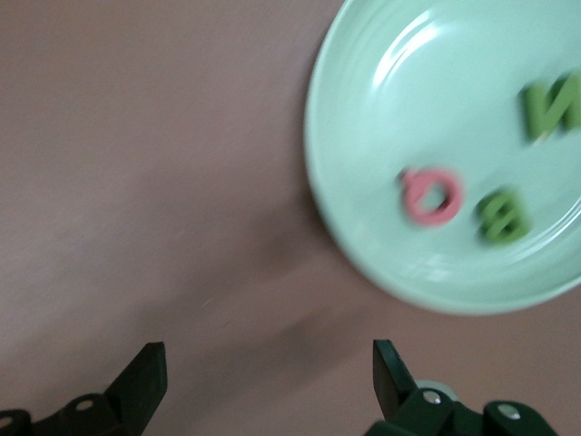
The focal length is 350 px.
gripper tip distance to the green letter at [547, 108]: 7.7 inches
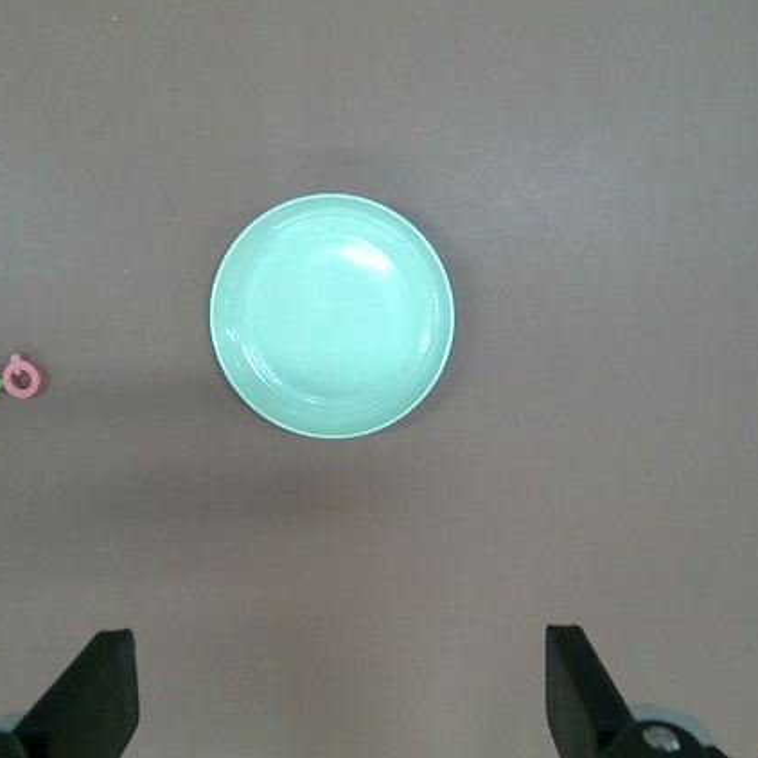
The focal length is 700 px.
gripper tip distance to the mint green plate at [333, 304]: 17.4 inches
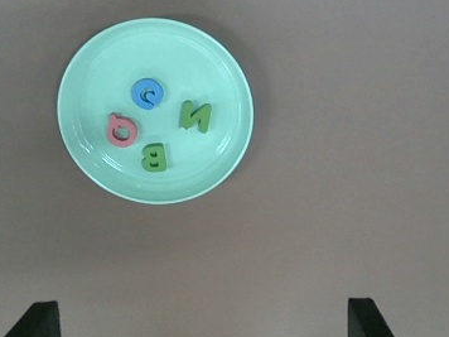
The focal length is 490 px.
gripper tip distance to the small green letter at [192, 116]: 14.2 inches
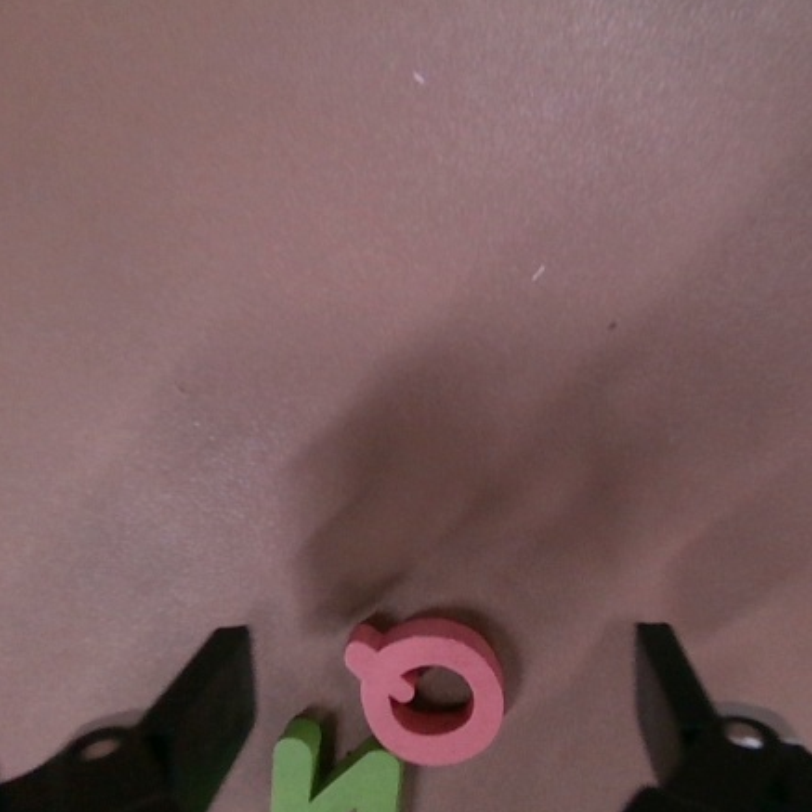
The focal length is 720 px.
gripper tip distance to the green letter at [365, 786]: 1.5 inches
